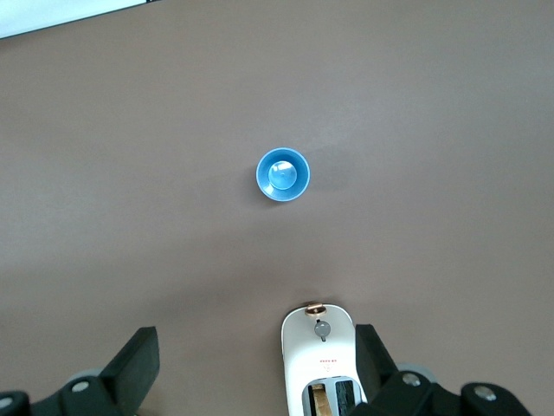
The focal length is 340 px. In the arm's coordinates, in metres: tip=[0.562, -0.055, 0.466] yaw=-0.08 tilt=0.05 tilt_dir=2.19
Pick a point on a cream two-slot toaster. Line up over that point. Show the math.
Cream two-slot toaster: pixel (323, 364)
Going straight down, the gripper lands at: (279, 222)
Offset right in the picture ≈ 0.064 m
Offset up in the picture ≈ -0.184 m
Picture right, in the arm's axes = (cos(yaw), sin(yaw)) = (cos(-0.08), sin(-0.08)) = (0.997, -0.080)
Picture up, in the arm's axes = (-sin(yaw), cos(yaw)) = (0.080, 0.997)
Move = offset right × picture right + offset up × picture up = 0.064 × (0.997, -0.080) + (-0.184) × (0.080, 0.997) = (0.049, -0.189) m
New position = tip + move = (0.562, -0.055) + (0.049, -0.189) = (0.611, -0.244) m
Distance to move = √(0.049² + (-0.189)²) = 0.195 m
Already lined up (within 0.02 m)? 0.195 ≥ 0.02, so no
